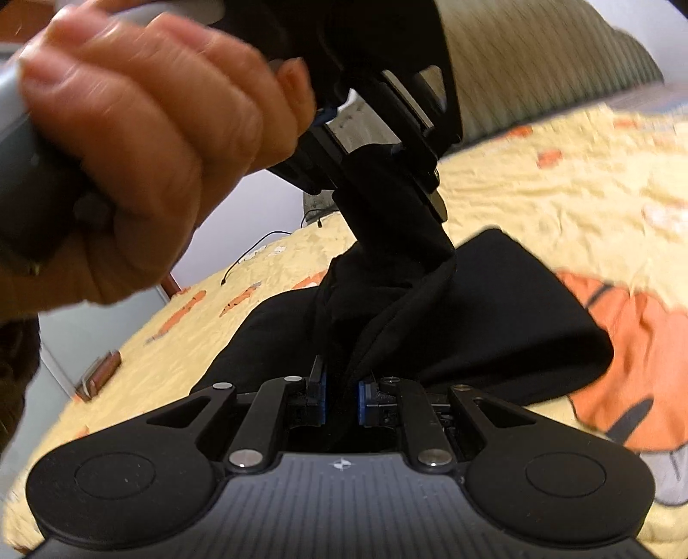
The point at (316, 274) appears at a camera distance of 0.444 m.
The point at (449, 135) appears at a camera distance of 0.133 m.
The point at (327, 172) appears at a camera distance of 0.162 m.
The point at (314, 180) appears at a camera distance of 0.173 m.
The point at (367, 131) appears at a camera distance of 1.102 m.
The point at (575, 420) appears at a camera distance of 0.098 m.
